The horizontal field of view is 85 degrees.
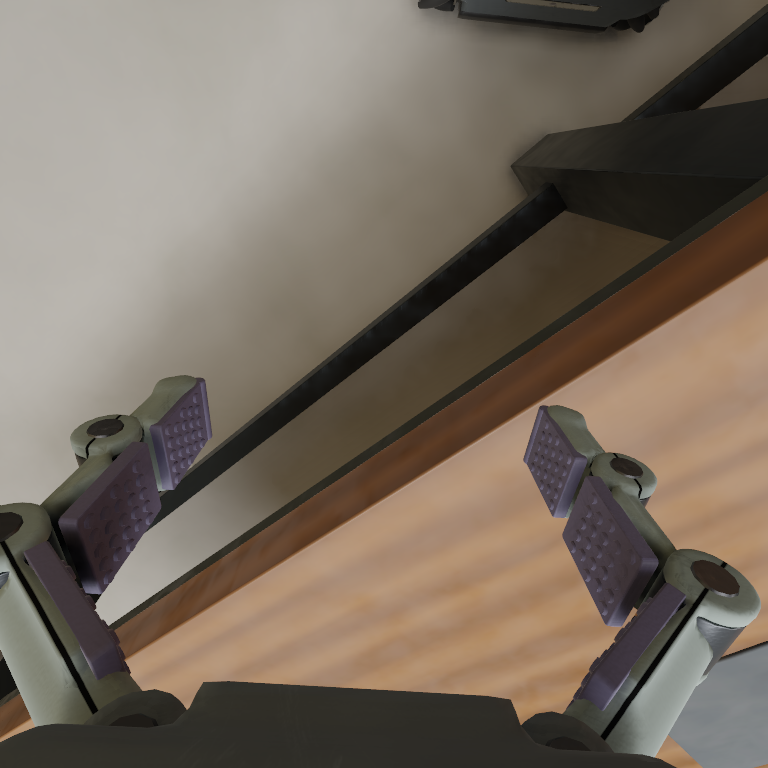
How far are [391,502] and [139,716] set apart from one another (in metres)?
0.206

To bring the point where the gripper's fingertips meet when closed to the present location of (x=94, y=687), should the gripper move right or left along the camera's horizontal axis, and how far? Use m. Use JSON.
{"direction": "left", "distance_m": 0.038}

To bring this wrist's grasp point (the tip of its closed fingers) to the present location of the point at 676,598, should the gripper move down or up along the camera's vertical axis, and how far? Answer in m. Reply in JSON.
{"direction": "down", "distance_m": 0.027}

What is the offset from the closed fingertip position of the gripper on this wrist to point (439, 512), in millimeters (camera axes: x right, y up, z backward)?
(38, -67, -116)

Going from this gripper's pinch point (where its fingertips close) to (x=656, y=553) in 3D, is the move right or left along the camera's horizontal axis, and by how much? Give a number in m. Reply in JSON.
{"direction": "right", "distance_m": 0.062}

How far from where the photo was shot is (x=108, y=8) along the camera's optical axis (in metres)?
0.762

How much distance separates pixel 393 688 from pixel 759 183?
1.501 ft

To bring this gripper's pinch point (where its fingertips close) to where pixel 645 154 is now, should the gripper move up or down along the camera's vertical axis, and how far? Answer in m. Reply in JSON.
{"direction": "up", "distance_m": 0.254}

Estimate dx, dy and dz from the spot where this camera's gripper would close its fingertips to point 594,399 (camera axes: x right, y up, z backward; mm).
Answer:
(113, 4, -78)

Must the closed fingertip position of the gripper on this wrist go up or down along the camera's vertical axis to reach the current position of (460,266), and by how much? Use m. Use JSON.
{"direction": "up", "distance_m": 0.224}

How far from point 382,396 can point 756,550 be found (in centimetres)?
90.7

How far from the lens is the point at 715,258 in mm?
205

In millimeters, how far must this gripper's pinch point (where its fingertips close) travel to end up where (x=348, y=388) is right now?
994

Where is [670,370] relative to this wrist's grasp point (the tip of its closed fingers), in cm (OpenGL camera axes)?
(14.7, 1.8, -6.9)

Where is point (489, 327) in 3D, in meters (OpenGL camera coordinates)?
(0.262, 0.141, -1.043)

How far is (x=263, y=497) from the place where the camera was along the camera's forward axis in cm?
131.7

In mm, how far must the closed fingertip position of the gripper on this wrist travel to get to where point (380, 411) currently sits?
1025

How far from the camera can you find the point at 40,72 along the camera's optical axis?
2.652 feet

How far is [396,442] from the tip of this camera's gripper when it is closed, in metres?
0.152

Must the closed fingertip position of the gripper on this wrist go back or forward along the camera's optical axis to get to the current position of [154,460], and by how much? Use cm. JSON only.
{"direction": "back", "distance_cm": 2.7}
